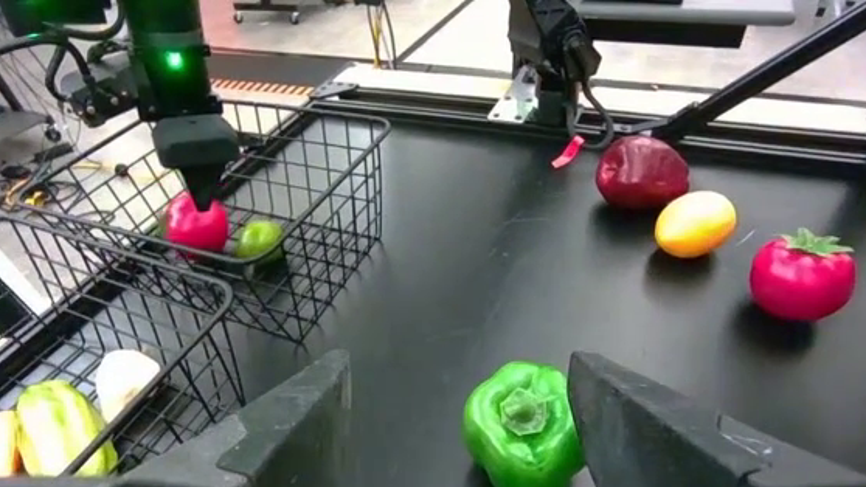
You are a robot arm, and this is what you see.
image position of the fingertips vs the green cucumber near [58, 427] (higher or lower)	higher
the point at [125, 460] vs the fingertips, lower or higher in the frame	lower
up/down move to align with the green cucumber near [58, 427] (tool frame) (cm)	16.0 down
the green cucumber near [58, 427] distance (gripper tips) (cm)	36.7
